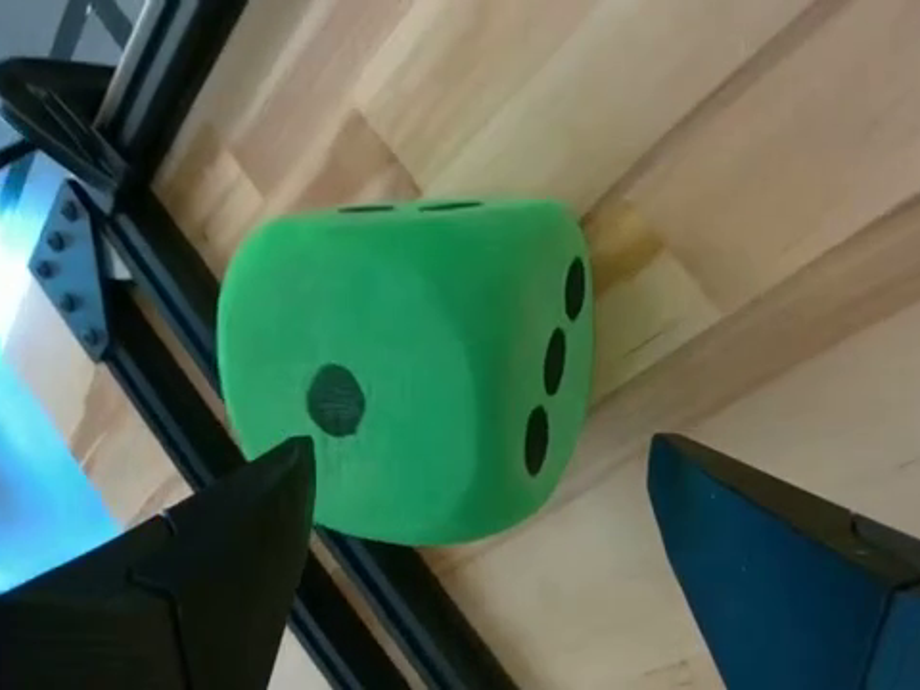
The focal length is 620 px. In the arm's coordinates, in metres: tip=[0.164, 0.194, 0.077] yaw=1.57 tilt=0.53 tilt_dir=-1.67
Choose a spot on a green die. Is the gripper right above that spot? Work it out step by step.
Green die: at (409, 324)
Spot straight below the gripper: (550, 399)
Error right in the picture ≈ -0.025 m
Error up in the picture ≈ 0.018 m
Picture right, in the arm's axes = (cos(yaw), sin(yaw)) = (cos(1.57), sin(1.57)) = (0.001, 1.000)
Picture up, in the arm's axes = (-sin(yaw), cos(yaw)) = (-1.000, 0.001)
Move = error right · picture right + error up · picture up = -0.025 · (0.001, 1.000) + 0.018 · (-1.000, 0.001) = (-0.018, -0.025) m
Goal = tip + move = (0.164, 0.194) + (-0.018, -0.025) = (0.146, 0.169) m
Distance to move = √((-0.018)² + (-0.025)²) = 0.031 m
Lined up (within 0.02 m)? 0.031 ≥ 0.02, so no
